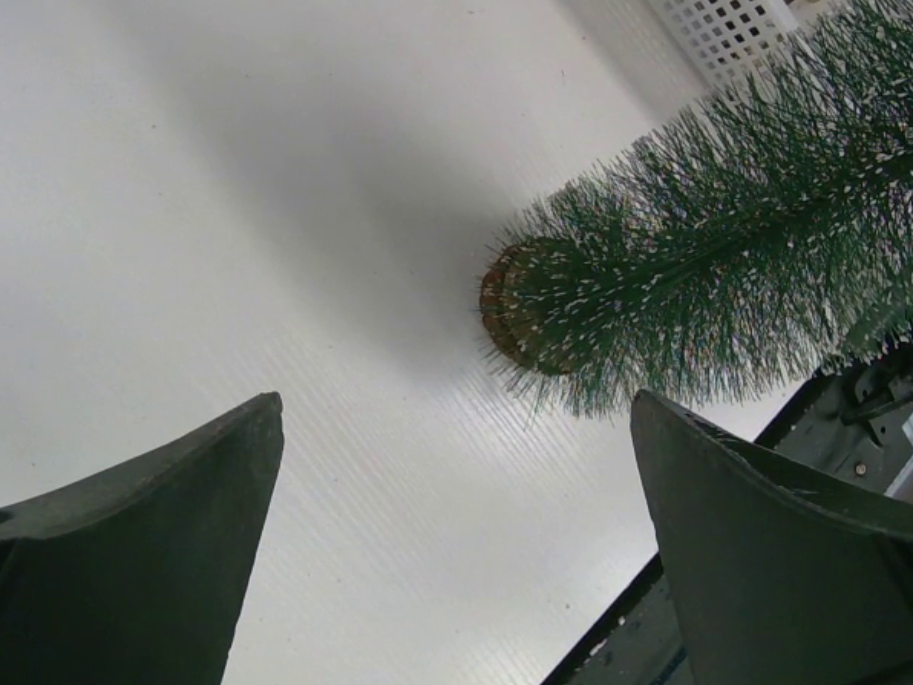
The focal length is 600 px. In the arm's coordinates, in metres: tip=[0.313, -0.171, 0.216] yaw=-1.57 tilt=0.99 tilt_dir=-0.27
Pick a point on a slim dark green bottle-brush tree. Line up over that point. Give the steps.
Slim dark green bottle-brush tree: at (762, 239)
Going straight down, the gripper lands at: (326, 382)
Error right in the picture ≈ 0.122 m
Error up in the picture ≈ 0.053 m
Picture right, in the arm's axes = (cos(yaw), sin(yaw)) = (cos(-1.57), sin(-1.57)) = (0.001, -1.000)
Picture up, in the arm's axes = (-sin(yaw), cos(yaw)) = (1.000, 0.001)
Move = error right * picture right + error up * picture up = 0.122 * (0.001, -1.000) + 0.053 * (1.000, 0.001) = (0.053, -0.122) m
New position = tip + move = (0.313, -0.171) + (0.053, -0.122) = (0.366, -0.293) m
Distance to move = sqrt(0.053^2 + (-0.122)^2) = 0.133 m
Lined up to begin with (within 0.02 m)? 0.133 >= 0.02, so no
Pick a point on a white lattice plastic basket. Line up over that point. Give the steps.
White lattice plastic basket: at (722, 6)
Going straight down, the gripper lands at: (326, 382)
Error right in the picture ≈ 0.230 m
Error up in the picture ≈ 0.231 m
Picture right, in the arm's axes = (cos(yaw), sin(yaw)) = (cos(-1.57), sin(-1.57)) = (0.001, -1.000)
Picture up, in the arm's axes = (-sin(yaw), cos(yaw)) = (1.000, 0.001)
Move = error right * picture right + error up * picture up = 0.230 * (0.001, -1.000) + 0.231 * (1.000, 0.001) = (0.231, -0.230) m
New position = tip + move = (0.313, -0.171) + (0.231, -0.230) = (0.544, -0.401) m
Distance to move = sqrt(0.231^2 + (-0.230)^2) = 0.326 m
Lined up to begin with (within 0.02 m)? 0.326 >= 0.02, so no
